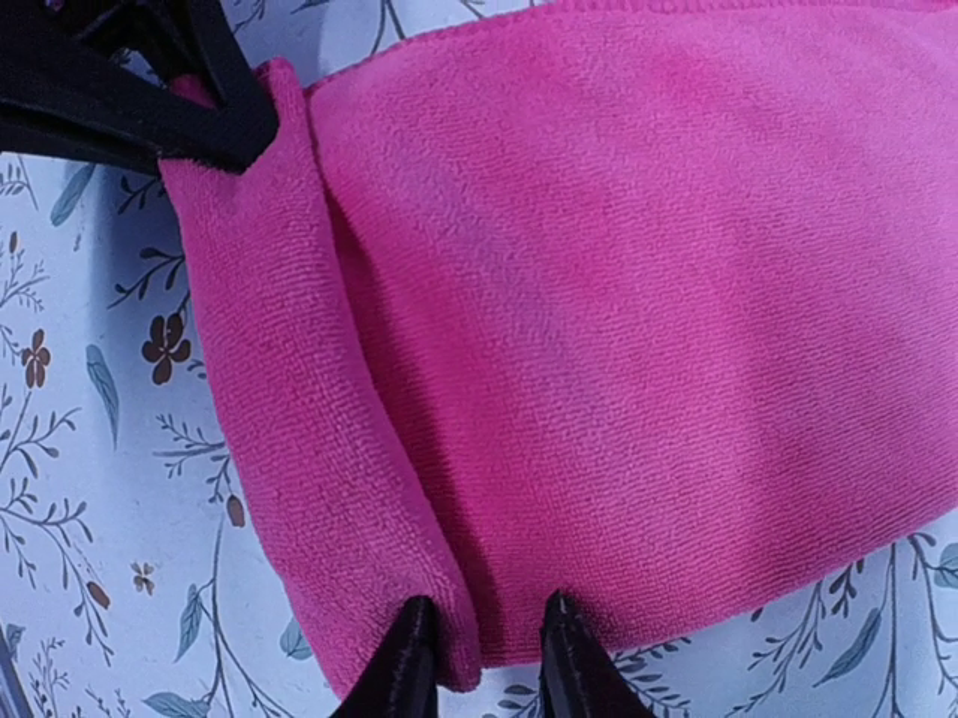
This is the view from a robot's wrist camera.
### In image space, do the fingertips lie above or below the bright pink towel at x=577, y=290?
below

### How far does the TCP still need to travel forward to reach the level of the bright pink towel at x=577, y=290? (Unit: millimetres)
34 millimetres

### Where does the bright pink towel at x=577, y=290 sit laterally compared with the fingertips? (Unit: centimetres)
right by 1.8 centimetres

